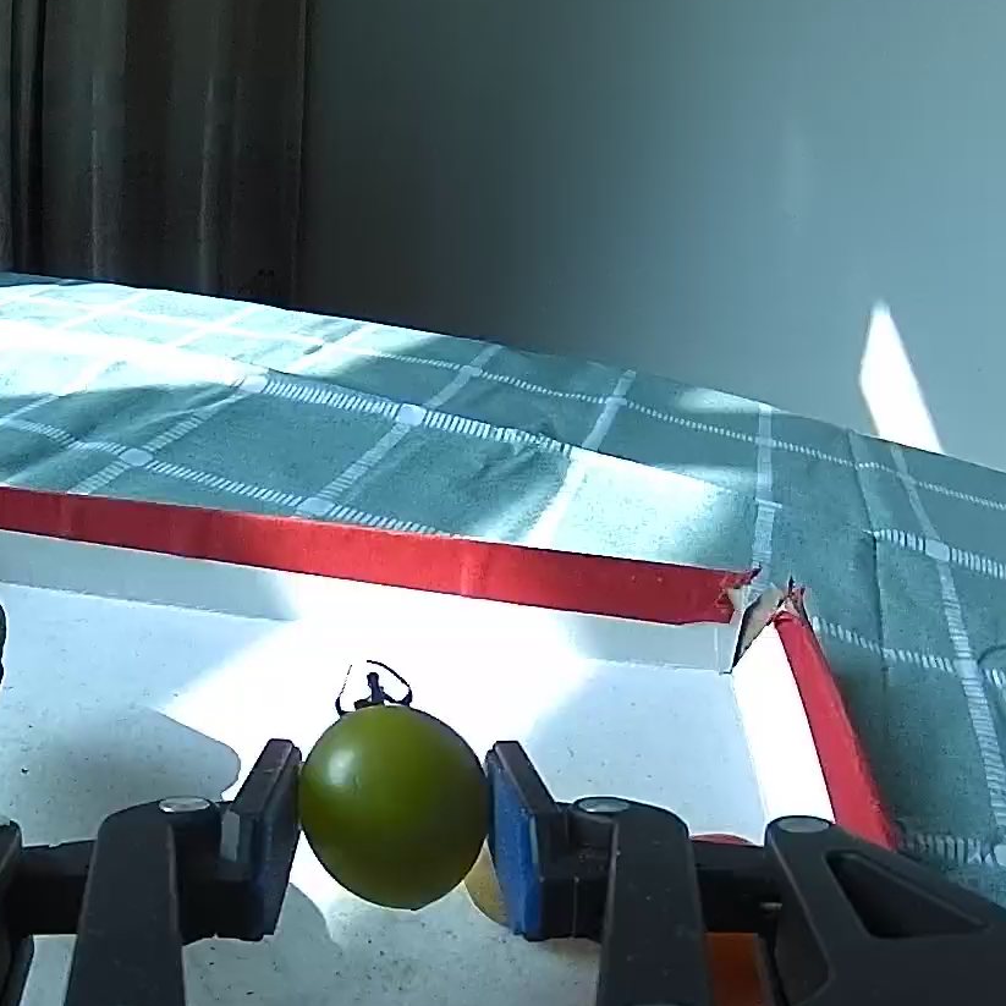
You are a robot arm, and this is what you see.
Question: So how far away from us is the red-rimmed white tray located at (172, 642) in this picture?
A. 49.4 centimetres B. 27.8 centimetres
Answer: B. 27.8 centimetres

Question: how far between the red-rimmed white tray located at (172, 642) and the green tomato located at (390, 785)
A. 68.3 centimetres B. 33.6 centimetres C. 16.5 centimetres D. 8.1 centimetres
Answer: C. 16.5 centimetres

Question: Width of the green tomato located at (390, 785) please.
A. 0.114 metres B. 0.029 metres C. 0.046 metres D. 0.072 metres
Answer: B. 0.029 metres

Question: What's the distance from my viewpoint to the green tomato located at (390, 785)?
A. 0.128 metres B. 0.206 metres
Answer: A. 0.128 metres

